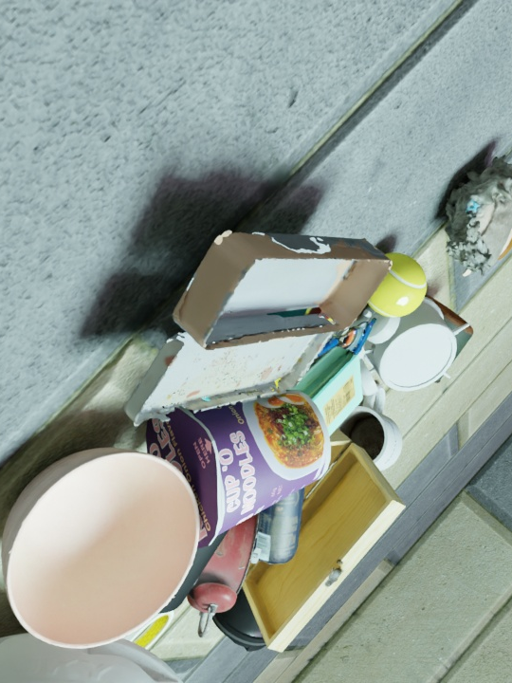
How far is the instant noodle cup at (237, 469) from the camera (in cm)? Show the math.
Edges: (186, 479), (318, 409)
Real span across the line of sight ≈ 12.4 cm
Apparent span = √((318 − 186)² + (479 − 409)²) = 149 px
Focal length ≈ 870 px
Depth = focal length × real span / apparent span = 870 × 12.4 / 149 = 72.4 cm
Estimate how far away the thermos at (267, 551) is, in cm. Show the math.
Edges: (302, 489), (248, 650)
Real span across the line of sight ≈ 24.5 cm
Apparent span = √((302 − 248)² + (650 − 489)²) = 170 px
Depth = focal length × real span / apparent span = 870 × 24.5 / 170 = 125.4 cm
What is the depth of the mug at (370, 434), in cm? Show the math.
Edges: (353, 410), (399, 455)
Real span across the line of sight ≈ 8.9 cm
Apparent span = √((399 − 353)² + (455 − 410)²) = 64 px
Depth = focal length × real span / apparent span = 870 × 8.9 / 64 = 121.0 cm
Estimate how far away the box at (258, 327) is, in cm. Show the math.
Edges: (128, 415), (390, 263)
Real span across the line of sight ≈ 21.9 cm
Apparent span = √((390 − 128)² + (415 − 263)²) = 303 px
Depth = focal length × real span / apparent span = 870 × 21.9 / 303 = 62.9 cm
